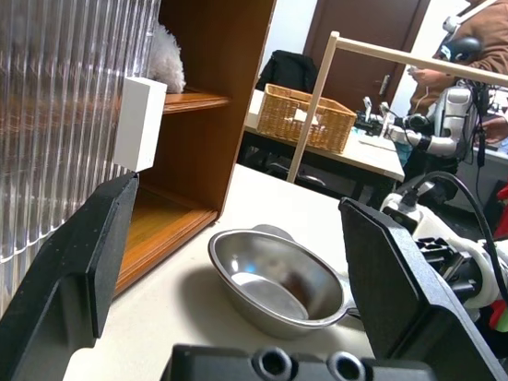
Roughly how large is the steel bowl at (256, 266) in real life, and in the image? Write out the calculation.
Actual size ≈ 14.0 cm
Opposite edges: (216, 234), (328, 325)
Apparent size = sqrt((328 - 216)^2 + (325 - 234)^2) = 144 px
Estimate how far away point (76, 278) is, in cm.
6.9
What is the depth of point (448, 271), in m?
0.336
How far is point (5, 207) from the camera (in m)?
0.176
